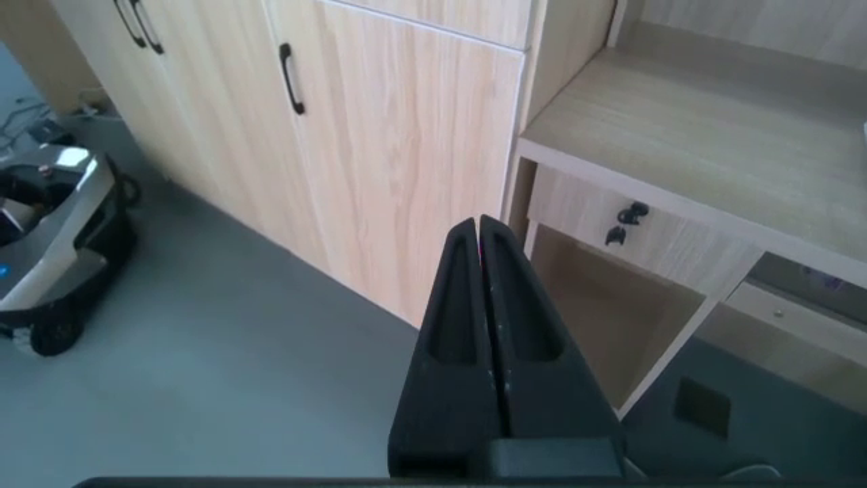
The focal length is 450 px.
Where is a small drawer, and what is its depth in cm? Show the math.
Pixel: (672, 246)
Endpoints: (534, 190), (744, 276)
Span in the image = sqrt((744 - 534)^2 + (276 - 190)^2) = 227 px
Real span: about 28.5 cm
Depth = focal length * real span / span in the image = 450 * 28.5 / 227 = 56.5 cm
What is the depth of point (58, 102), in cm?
150.2
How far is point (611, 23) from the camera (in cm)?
72.4
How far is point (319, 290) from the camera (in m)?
1.180
